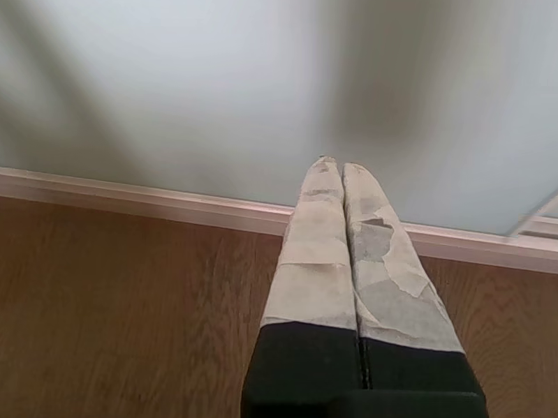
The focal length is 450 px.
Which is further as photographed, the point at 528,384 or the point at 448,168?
the point at 528,384

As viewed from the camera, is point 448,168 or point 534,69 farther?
point 448,168

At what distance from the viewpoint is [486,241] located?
691 millimetres

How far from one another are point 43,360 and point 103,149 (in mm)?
342

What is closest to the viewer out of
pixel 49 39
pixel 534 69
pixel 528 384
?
pixel 534 69

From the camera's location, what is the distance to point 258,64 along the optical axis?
16.59 inches

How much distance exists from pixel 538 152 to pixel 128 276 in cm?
62.8

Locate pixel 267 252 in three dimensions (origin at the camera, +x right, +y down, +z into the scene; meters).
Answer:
(-0.020, 0.072, 0.775)

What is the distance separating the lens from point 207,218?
2.550 ft

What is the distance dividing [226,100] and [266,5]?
0.141 meters

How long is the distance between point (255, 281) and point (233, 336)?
3.70 inches

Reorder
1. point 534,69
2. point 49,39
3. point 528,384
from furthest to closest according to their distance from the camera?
1. point 528,384
2. point 49,39
3. point 534,69

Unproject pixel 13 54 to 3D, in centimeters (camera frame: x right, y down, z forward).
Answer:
(-28.1, -16.5, 48.1)

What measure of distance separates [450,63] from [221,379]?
0.553 m

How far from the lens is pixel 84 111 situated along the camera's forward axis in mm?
556

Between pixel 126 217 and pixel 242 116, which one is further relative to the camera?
pixel 126 217

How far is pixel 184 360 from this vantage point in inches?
27.91

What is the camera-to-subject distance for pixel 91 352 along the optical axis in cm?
71.3

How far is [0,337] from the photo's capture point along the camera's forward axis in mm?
722

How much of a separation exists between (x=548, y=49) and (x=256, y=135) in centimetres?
30.8

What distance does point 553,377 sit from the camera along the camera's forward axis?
0.692 metres

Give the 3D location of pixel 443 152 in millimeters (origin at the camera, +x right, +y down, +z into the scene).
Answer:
(184, -64, 495)

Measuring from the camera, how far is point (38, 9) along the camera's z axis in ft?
1.349
